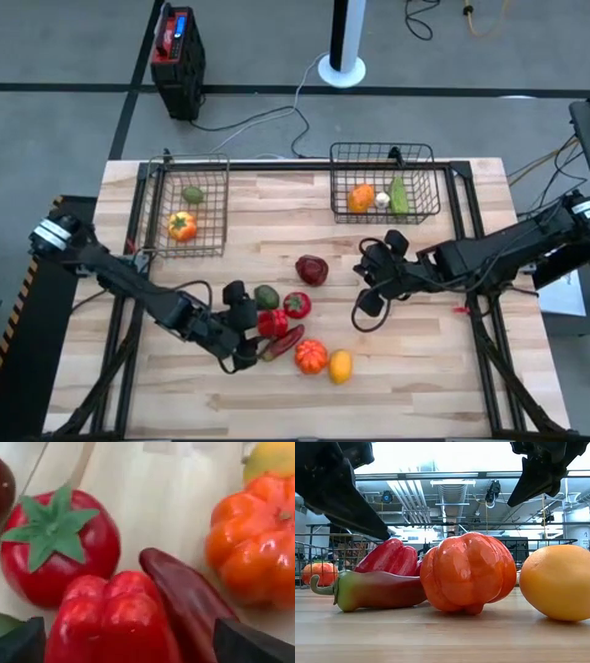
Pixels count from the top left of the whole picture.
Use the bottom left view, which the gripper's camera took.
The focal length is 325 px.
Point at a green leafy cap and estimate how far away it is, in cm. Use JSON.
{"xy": [58, 543], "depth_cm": 16.0}
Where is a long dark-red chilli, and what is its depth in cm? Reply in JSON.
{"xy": [191, 613], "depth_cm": 16.9}
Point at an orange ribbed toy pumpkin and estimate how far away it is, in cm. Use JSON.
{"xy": [284, 539], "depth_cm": 16.1}
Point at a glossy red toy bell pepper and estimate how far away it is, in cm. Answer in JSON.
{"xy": [119, 661], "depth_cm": 12.0}
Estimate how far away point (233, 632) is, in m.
0.092
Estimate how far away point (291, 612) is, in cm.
20.2
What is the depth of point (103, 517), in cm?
17.0
